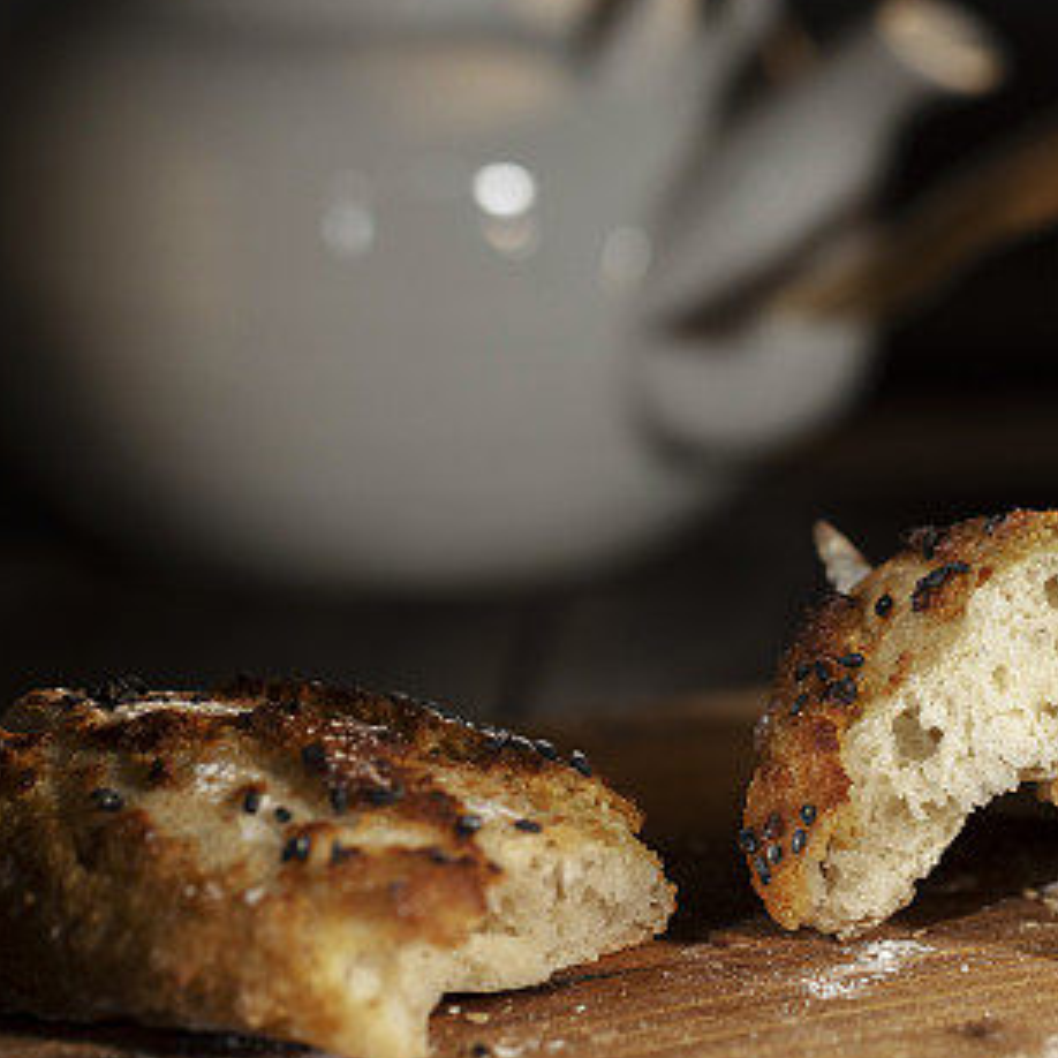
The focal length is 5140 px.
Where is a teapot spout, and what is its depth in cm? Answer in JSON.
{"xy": [814, 146], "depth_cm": 88.9}
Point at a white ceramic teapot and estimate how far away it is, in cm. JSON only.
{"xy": [420, 209], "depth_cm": 86.3}
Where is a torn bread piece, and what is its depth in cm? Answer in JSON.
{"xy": [257, 862], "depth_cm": 66.1}
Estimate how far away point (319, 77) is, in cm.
86.7
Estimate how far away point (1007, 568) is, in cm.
68.7
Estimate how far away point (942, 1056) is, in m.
0.66
